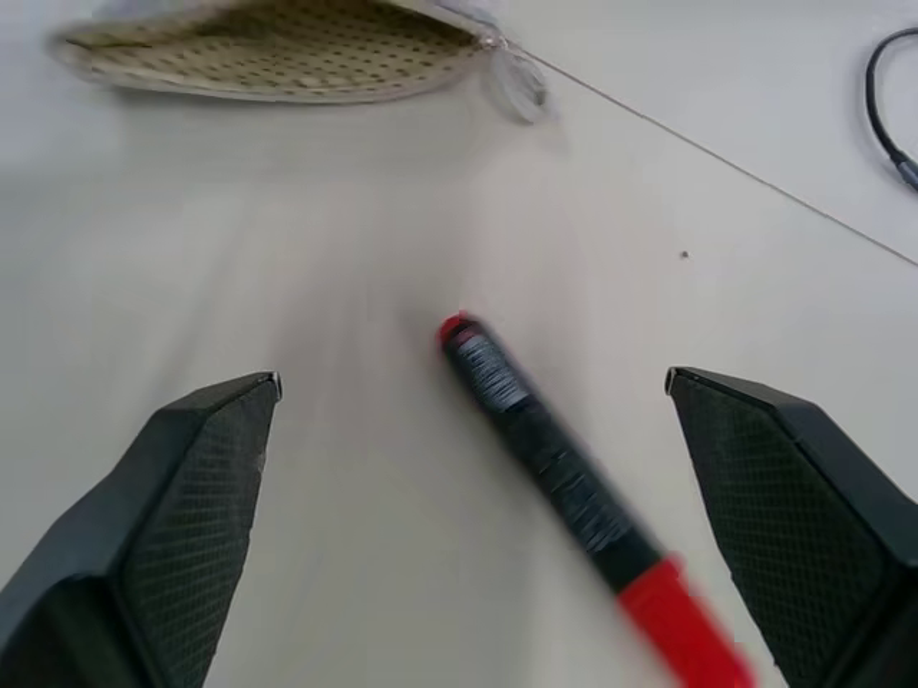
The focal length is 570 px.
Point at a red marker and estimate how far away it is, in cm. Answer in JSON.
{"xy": [649, 586], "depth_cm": 14.8}
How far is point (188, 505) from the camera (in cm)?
6.6
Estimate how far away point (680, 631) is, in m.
0.144
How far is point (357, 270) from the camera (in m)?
0.205
